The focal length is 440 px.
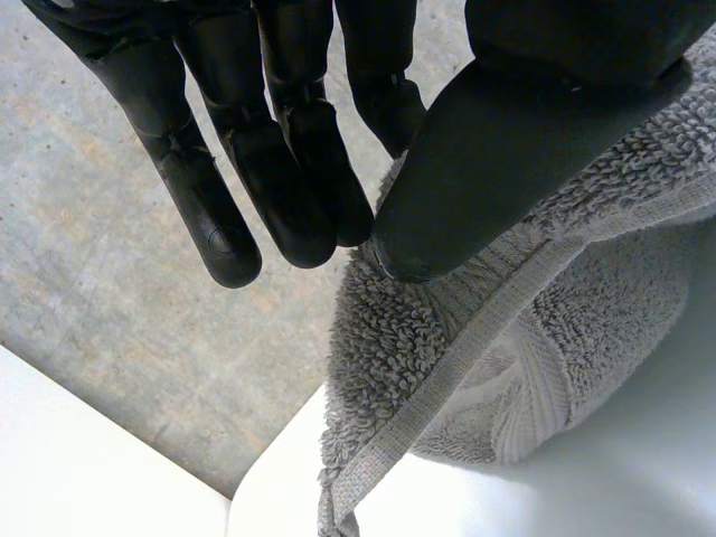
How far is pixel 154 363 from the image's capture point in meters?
0.608

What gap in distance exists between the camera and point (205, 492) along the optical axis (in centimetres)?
60.9

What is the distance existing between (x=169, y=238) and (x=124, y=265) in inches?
2.68

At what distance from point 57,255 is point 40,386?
169mm

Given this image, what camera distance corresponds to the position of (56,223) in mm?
560

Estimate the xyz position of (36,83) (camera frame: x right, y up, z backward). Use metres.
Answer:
(-0.398, 0.233, -0.537)

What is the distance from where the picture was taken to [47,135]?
1.793ft

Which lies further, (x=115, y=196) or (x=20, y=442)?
(x=115, y=196)

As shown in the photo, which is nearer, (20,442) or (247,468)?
(20,442)

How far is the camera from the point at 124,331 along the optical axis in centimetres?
59.4

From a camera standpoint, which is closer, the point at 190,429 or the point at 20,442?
the point at 20,442

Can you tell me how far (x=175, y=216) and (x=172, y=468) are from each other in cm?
34.9

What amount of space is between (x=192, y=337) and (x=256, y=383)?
11.3 centimetres

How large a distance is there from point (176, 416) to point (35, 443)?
0.572 feet

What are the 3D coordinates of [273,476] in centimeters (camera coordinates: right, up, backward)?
(-11.2, -26.7, -57.2)

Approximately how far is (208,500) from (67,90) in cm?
56.7

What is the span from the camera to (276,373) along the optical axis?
0.645 metres

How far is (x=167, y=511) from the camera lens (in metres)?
0.522

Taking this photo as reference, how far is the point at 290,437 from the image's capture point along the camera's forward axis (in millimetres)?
615

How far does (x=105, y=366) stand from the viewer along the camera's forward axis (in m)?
0.594

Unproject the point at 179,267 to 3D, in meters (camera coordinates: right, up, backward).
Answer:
(-0.246, 0.006, -0.600)
